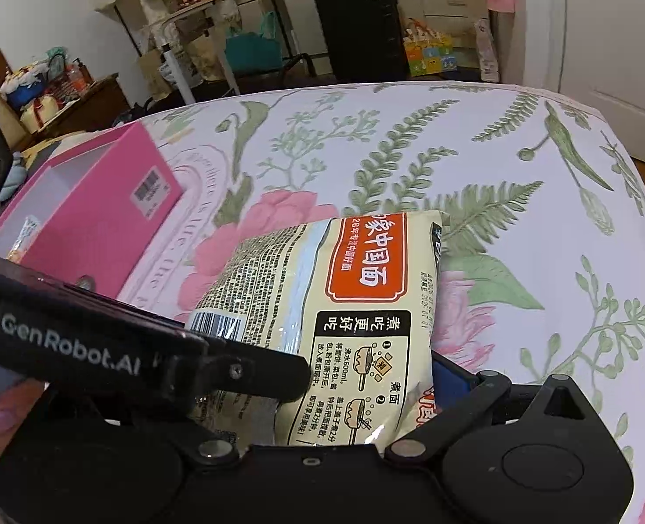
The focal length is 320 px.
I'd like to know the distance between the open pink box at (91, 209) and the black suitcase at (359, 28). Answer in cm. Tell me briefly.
Approximately 147.5 centimetres.
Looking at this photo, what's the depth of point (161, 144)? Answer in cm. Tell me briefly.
About 49.6 centimetres.
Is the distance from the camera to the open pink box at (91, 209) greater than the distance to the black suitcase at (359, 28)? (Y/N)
N
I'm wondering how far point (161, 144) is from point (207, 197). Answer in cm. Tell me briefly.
Looks like 25.3 centimetres.
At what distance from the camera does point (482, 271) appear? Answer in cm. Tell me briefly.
Roughly 21.1 centimetres from the viewpoint.
